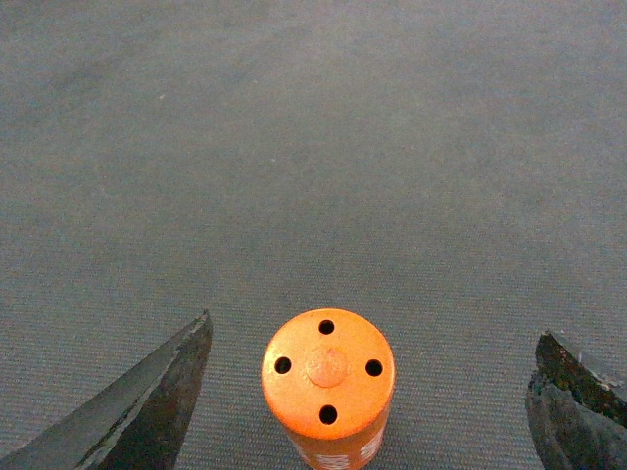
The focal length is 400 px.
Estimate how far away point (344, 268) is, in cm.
26.5
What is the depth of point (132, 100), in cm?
45.9
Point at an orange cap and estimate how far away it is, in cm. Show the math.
Position in the image: (327, 369)
Edge pixels: (263, 389), (393, 389)
Size in pixels = 393 − 263 = 130 px
Physical size ≈ 4.3 cm
Depth = focal length × physical size / size in pixels = 400 × 4.3 / 130 = 13.2 cm
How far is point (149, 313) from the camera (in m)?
0.25
